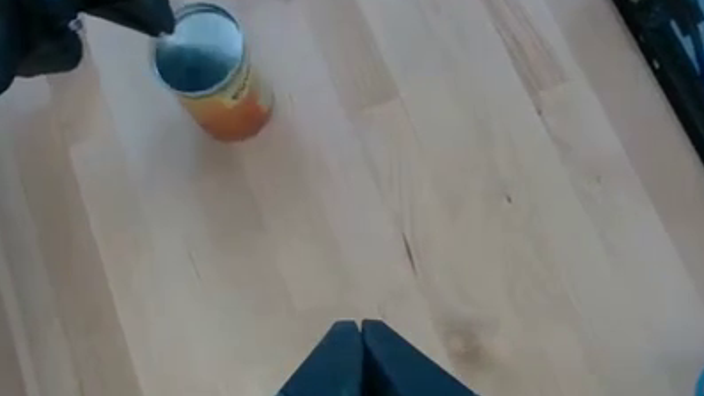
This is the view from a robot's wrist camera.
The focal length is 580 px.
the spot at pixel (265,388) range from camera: 0.436 m
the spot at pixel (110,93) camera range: 0.503 m
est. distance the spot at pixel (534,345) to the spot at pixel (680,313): 0.109 m
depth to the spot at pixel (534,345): 0.437 m
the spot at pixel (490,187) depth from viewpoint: 0.468 m
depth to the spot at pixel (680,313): 0.440 m
